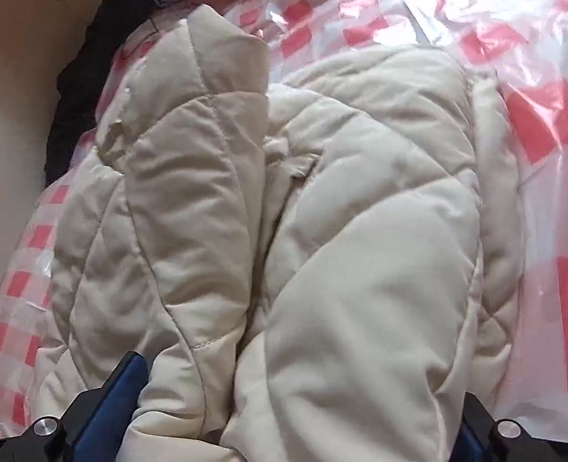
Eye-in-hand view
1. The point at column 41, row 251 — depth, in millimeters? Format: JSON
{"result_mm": 542}
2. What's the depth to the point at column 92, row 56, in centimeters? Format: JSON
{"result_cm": 77.5}
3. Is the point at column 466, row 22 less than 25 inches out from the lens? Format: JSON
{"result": true}
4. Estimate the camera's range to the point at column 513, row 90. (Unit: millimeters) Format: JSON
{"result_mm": 202}
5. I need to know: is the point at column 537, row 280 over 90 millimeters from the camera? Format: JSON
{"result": true}
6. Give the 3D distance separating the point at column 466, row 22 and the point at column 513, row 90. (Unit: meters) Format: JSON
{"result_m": 0.164}
